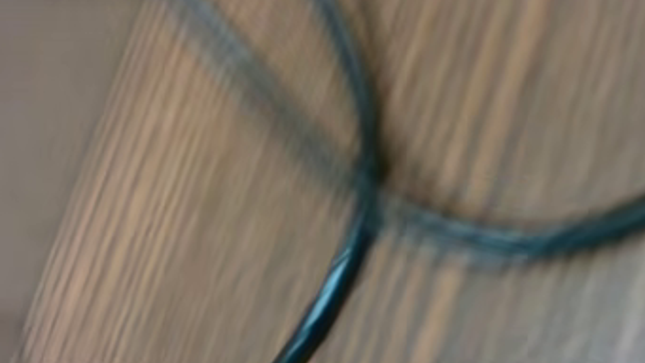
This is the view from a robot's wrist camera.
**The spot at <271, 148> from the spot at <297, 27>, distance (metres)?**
roughly 0.033 metres

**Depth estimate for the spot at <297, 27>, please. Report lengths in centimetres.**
roughly 16.3 centimetres

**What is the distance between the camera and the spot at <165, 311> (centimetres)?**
roughly 16.7 centimetres

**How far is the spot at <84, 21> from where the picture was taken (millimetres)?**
roughly 229 millimetres

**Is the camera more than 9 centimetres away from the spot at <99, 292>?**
yep

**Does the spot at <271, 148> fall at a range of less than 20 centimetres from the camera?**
yep

